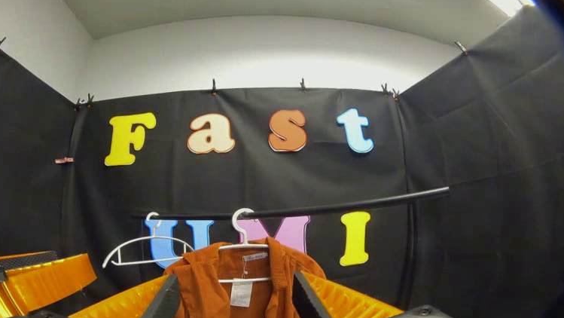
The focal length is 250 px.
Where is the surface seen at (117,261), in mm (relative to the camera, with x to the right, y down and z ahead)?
(-763, 572, 853)

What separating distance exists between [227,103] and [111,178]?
0.754 meters

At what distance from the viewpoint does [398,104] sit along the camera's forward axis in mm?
1442

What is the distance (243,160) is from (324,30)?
181.5 centimetres

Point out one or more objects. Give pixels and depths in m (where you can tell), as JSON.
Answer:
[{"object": "black rail", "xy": [307, 211], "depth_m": 0.456}, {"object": "white hanger", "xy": [243, 242]}]

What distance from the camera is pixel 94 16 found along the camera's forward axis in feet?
4.368

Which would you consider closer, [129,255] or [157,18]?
[129,255]

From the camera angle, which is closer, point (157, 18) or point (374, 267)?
point (374, 267)

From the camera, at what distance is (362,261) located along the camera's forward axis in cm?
104.2

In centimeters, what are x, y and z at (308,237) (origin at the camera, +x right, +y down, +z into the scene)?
(13.1, 40.0, 103.7)

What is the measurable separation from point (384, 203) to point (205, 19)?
236.5 centimetres

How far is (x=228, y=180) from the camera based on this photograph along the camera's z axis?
3.562ft

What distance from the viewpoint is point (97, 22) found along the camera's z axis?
56.34 inches

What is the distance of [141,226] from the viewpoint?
93.0 cm

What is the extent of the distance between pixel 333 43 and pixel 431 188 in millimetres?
1652

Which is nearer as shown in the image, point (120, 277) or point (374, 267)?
point (120, 277)

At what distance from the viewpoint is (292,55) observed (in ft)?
5.993

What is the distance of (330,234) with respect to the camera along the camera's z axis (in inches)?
41.66
